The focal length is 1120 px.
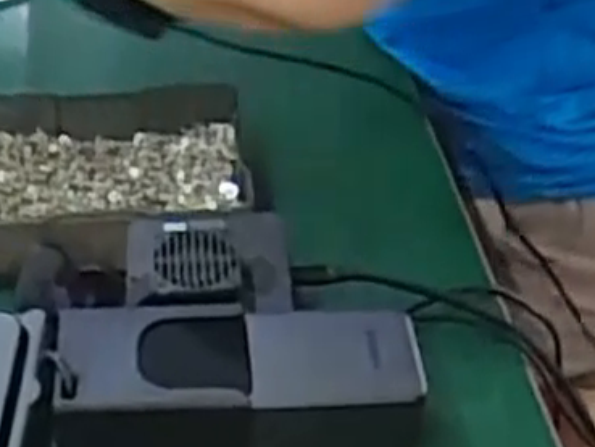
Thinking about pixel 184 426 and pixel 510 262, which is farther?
pixel 510 262

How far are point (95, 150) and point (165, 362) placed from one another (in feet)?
0.707

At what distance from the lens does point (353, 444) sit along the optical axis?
486 millimetres

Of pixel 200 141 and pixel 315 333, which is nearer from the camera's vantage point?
pixel 315 333

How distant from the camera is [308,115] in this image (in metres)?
0.755

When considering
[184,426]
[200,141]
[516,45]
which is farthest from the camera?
[516,45]

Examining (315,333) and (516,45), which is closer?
(315,333)

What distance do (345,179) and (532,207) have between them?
142mm

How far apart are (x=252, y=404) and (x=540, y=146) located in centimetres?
35.5

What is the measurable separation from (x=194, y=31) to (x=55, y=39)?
0.180 meters

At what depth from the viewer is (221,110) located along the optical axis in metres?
0.660

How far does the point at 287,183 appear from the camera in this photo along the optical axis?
0.835 m

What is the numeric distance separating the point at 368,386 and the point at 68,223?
0.180 metres

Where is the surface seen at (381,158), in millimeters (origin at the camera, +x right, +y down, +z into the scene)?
(60, -47, 816)

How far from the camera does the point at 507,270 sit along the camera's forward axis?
0.779m

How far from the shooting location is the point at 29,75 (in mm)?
878

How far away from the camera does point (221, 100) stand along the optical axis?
658mm

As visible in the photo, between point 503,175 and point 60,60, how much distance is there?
326 mm

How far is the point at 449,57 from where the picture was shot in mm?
723

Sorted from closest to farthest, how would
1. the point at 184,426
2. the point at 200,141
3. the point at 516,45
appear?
the point at 184,426, the point at 200,141, the point at 516,45

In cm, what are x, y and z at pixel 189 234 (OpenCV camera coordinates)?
(-5.2, 0.5, 53.6)

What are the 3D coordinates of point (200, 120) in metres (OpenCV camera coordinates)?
(-0.057, -0.061, 0.657)

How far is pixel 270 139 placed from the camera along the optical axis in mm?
780
